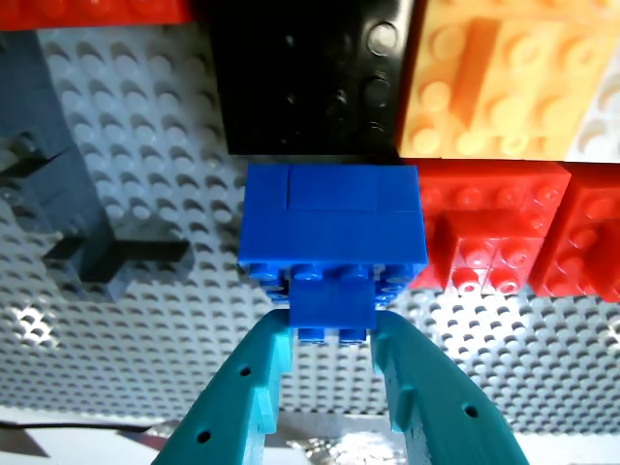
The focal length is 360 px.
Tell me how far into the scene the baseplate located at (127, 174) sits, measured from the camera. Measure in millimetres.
96 millimetres.
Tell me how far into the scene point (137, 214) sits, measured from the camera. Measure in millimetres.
102 millimetres.
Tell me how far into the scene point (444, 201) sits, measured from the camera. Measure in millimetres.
76 millimetres.
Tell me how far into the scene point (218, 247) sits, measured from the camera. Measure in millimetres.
110 millimetres.
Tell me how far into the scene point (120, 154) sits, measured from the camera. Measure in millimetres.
91 millimetres.
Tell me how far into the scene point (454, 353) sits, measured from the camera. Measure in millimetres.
143 millimetres.
